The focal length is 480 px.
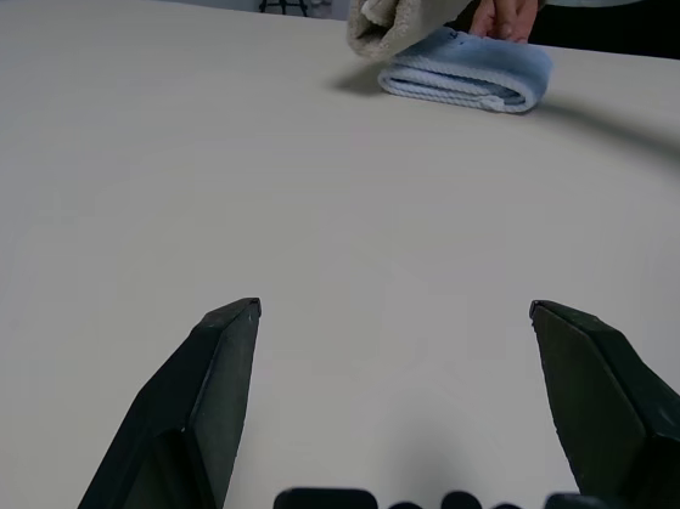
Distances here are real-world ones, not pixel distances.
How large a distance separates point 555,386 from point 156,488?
0.082m

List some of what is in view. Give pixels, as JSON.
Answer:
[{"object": "light blue towel", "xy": [466, 75]}]

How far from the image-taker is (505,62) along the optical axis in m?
0.519

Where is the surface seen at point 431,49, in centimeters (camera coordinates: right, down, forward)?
(10.5, -23.5, 54.3)

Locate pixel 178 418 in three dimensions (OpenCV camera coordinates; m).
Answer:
(-0.026, 0.026, 0.076)

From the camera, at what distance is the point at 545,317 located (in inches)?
4.37

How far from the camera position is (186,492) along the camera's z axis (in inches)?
3.16

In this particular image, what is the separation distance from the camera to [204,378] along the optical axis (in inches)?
3.36

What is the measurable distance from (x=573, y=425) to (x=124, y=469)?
8.2 cm

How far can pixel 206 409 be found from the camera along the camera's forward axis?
83 mm

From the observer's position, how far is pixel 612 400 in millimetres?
79

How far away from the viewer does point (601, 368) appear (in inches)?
3.32

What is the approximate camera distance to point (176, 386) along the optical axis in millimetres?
83

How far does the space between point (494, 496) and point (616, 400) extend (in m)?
0.121

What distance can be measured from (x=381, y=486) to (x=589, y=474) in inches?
4.34
